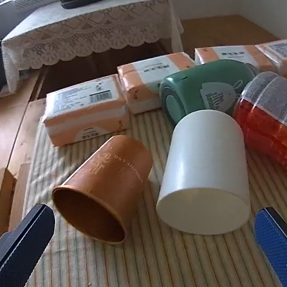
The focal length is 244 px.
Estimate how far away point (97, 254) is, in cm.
20.1
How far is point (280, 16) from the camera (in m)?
1.19
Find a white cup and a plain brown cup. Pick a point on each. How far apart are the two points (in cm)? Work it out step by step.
White cup: at (205, 173), depth: about 16.8 cm
Plain brown cup: at (106, 185), depth: about 18.0 cm
Difference in the image plane: about 7.3 cm
Depth difference = 18.0 - 16.8 = 1.2 cm
Straight-line distance = sqrt(difference in the image plane^2 + depth difference^2) = sqrt(7.3^2 + 1.2^2) = 7.4 cm
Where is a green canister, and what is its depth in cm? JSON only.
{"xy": [201, 94], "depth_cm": 25.1}
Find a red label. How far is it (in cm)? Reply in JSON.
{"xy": [284, 121], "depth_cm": 20.6}
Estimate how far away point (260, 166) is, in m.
0.25
